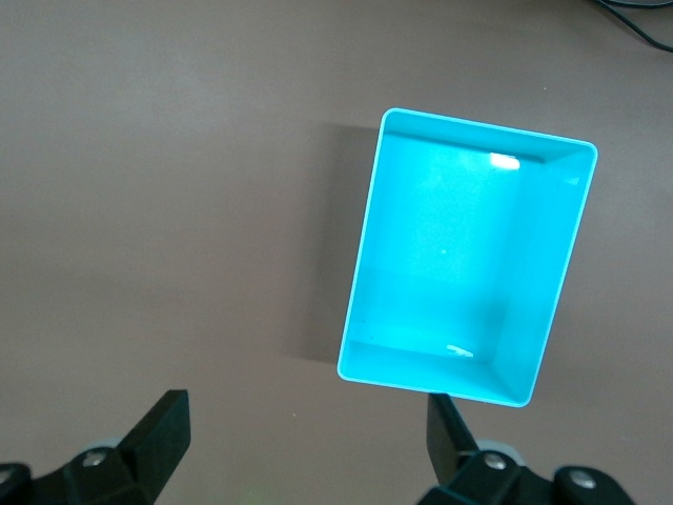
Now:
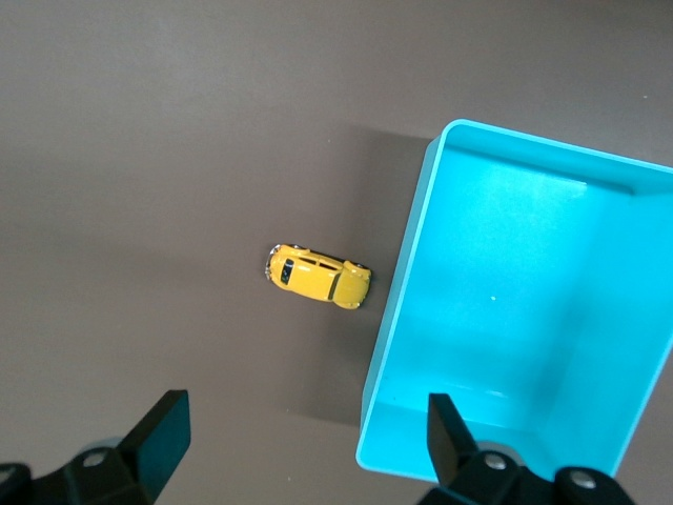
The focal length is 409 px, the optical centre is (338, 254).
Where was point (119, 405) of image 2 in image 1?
[153, 355]
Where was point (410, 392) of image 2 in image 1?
[384, 332]
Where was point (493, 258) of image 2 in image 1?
[439, 219]
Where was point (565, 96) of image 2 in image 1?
[481, 91]
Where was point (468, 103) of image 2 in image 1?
[408, 101]
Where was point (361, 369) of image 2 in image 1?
[342, 315]
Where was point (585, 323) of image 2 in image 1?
[515, 266]
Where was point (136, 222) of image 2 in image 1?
[164, 206]
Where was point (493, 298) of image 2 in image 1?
[442, 251]
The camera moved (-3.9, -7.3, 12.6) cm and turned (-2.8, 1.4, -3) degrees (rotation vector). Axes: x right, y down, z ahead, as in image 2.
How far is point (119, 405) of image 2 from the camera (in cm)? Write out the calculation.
Match in image 1: (153, 355)
Lens distortion: small
Without the rotation = (153, 355) rotated by (2.8, -1.4, 3) degrees = (138, 325)
Disparity in y = 325 - 405 = -80 px
Pixels from centre = 325 - 254 = 71 px
Depth = (focal length * move down - pixels from centre * move ahead) / disparity = (409 * (-7.3) - 71 * 12.6) / (-80) = (-2985.7 - 894.6) / (-80) = -3880.3 / (-80) = 48.5 cm
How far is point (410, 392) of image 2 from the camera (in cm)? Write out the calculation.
Match in image 1: (384, 332)
Lens distortion: small
Without the rotation = (384, 332) rotated by (2.8, -1.4, 3) degrees = (370, 313)
Disparity in y = 313 - 392 = -79 px
Pixels from centre = 313 - 254 = 59 px
Depth = (focal length * move down - pixels from centre * move ahead) / disparity = (409 * (-7.3) - 59 * 12.6) / (-79) = (-2985.7 - 743.4) / (-79) = -3729.1 / (-79) = 47.2 cm
